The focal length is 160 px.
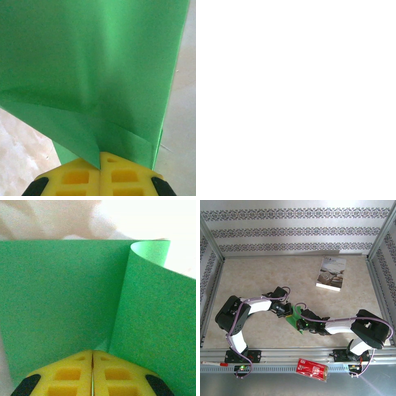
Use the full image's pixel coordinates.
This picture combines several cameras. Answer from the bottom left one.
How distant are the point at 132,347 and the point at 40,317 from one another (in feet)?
0.143

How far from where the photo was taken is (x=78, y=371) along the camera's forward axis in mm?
70

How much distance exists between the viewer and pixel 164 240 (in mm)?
96

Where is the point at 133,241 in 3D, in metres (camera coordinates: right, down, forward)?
(0.018, -0.028, 0.081)

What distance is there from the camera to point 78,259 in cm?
6.5

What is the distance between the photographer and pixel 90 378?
63mm

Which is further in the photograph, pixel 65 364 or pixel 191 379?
pixel 65 364

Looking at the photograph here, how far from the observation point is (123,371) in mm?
71

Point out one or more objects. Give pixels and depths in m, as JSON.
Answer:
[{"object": "sheet", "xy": [53, 302], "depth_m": 0.066}]

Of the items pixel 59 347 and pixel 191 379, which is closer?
pixel 191 379

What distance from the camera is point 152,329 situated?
0.207ft

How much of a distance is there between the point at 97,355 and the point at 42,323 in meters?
0.033

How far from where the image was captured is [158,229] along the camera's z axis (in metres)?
0.090

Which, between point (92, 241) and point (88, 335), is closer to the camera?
point (92, 241)

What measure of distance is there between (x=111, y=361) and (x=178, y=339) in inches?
1.34

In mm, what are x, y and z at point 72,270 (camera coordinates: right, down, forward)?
(-10, -11, 66)

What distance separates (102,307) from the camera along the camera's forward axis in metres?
0.084
